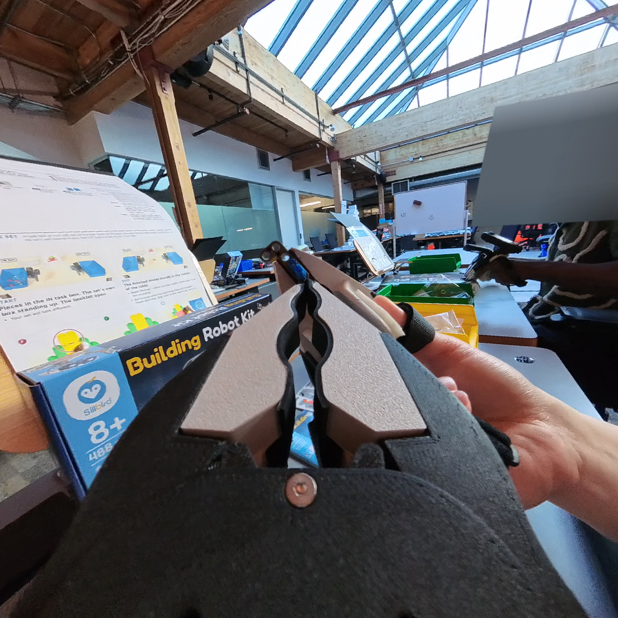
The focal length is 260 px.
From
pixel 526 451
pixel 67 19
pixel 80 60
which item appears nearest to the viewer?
pixel 526 451

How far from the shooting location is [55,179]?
41.0 centimetres

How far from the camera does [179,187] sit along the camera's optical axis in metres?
2.915

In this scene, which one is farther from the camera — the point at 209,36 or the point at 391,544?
the point at 209,36

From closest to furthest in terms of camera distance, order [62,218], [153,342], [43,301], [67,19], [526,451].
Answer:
[526,451] < [153,342] < [43,301] < [62,218] < [67,19]

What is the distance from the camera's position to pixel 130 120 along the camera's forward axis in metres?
3.631

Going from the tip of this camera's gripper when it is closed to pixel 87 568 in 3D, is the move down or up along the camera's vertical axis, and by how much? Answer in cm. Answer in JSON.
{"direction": "down", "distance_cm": 5.6}

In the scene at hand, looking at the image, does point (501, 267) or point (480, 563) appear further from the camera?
point (501, 267)

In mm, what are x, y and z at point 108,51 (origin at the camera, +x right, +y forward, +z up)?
(-2177, 2817, 2799)

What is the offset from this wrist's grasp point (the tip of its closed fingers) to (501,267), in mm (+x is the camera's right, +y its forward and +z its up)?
(648, 718, 123)

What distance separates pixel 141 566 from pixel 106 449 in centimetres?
29.9

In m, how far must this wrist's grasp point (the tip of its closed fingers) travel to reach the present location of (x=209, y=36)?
3.449

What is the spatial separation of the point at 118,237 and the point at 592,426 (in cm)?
56.7

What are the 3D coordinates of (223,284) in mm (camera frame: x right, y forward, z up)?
(-795, 2403, 228)

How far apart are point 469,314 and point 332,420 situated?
71.4 centimetres

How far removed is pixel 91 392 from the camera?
0.248 meters

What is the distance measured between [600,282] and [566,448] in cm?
91.0

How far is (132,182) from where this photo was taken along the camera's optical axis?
3.868 metres

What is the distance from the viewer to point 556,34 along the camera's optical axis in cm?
423.0

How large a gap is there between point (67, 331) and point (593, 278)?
1183mm

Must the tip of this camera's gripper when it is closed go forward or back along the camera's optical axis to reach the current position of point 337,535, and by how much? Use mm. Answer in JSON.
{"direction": "back", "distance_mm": 108}

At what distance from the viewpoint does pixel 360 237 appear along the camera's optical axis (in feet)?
4.796

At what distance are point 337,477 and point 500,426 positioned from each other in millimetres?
143

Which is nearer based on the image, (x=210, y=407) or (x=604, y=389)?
(x=210, y=407)

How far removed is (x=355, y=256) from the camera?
16.330 feet

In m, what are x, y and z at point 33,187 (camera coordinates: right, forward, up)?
(-0.392, 0.369, 0.172)

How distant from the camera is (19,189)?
0.354 metres
